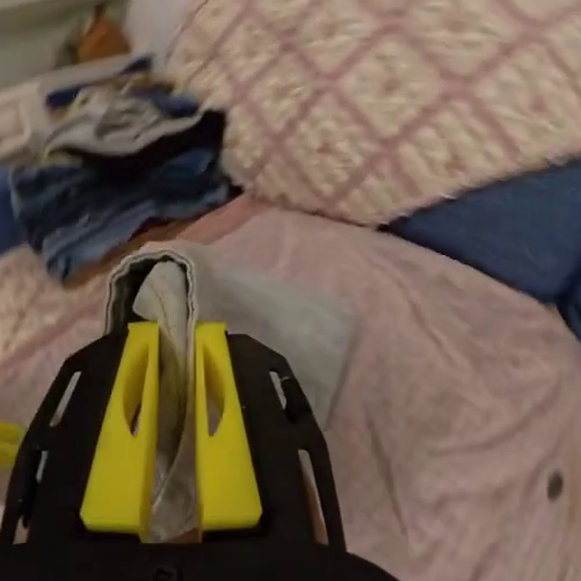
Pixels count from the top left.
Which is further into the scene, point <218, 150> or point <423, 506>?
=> point <218, 150>
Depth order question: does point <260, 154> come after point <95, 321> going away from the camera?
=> Yes.
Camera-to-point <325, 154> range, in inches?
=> 41.0
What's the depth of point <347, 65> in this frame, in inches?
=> 35.9
